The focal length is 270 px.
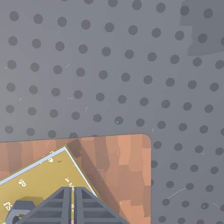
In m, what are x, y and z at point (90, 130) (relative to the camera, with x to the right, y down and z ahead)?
(-0.020, 0.017, 0.243)

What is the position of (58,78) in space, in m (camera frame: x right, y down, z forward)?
(-0.046, -0.029, 0.227)

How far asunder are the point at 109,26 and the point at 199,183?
6.80 inches

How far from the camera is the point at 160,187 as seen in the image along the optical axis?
26.7 cm

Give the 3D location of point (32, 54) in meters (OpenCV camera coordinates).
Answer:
(-0.067, -0.049, 0.218)

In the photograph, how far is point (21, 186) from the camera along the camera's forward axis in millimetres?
231

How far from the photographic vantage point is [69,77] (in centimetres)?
22.8

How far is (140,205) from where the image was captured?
0.881ft

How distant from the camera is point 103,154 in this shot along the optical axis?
0.249 metres

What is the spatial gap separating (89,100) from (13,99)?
67 millimetres

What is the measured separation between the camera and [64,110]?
9.24 inches

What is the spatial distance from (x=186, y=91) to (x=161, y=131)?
4.2 centimetres

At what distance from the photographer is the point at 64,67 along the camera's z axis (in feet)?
0.737

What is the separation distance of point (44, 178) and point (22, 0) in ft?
0.500

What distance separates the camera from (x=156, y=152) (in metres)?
0.256

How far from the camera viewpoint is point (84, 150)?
24.6 centimetres
